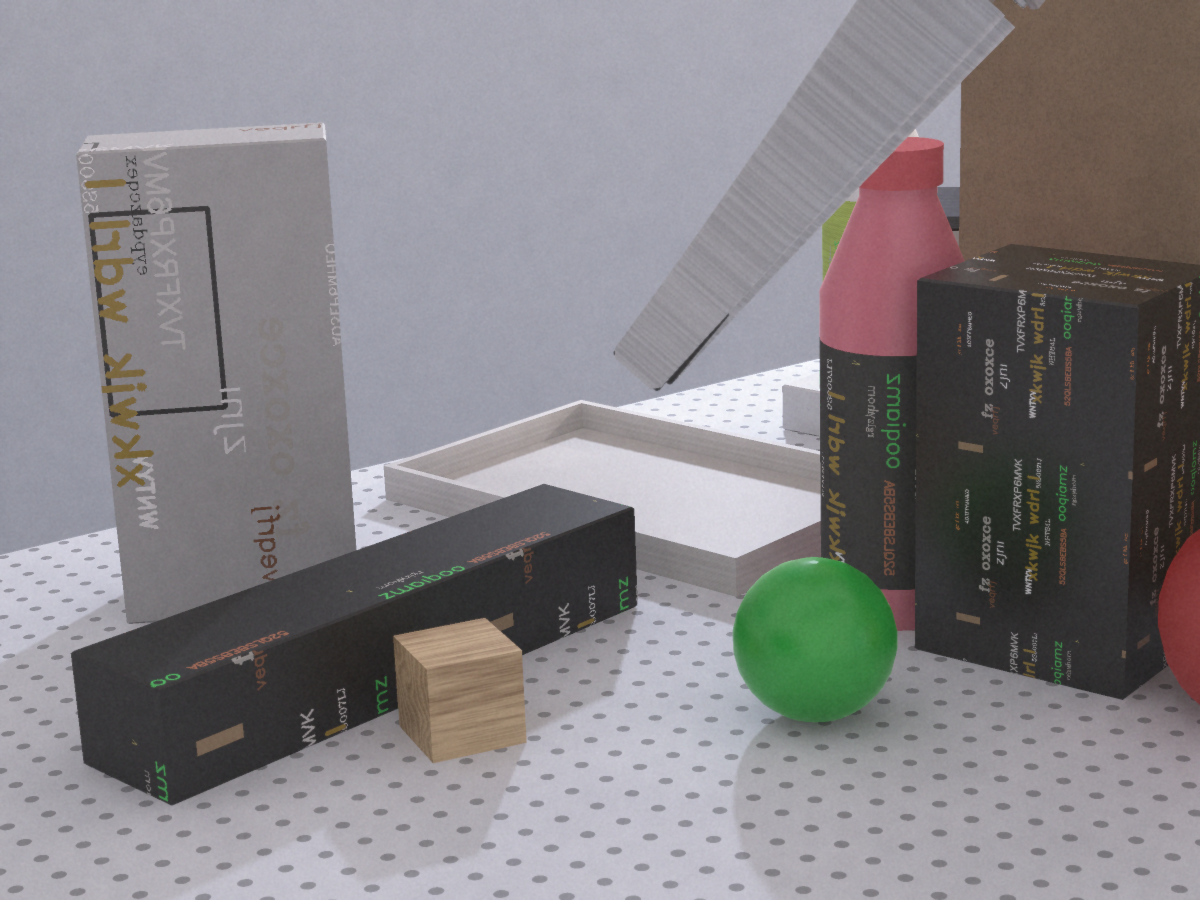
<question>How far back from the lens is the tray at (651, 465)?
[a] 528mm
[b] 924mm</question>
<answer>b</answer>
<question>How far back from the lens is the box at (1054, 460)?
[a] 676mm
[b] 1037mm</question>
<answer>a</answer>
<question>How far back from the lens is the block at (460, 689)?
[a] 655mm
[b] 200mm
[c] 110mm
[d] 362mm</question>
<answer>a</answer>
<question>How far back from the lens is the spot at (365, 525)?
[a] 1497mm
[b] 872mm</question>
<answer>b</answer>
<question>How far back from the lens is the spot at (350, 336)?
[a] 1293mm
[b] 2029mm
[c] 824mm
[d] 3185mm</question>
<answer>d</answer>
<question>How far back from the lens is the spot at (1122, 782)?
[a] 628mm
[b] 1007mm</question>
<answer>a</answer>
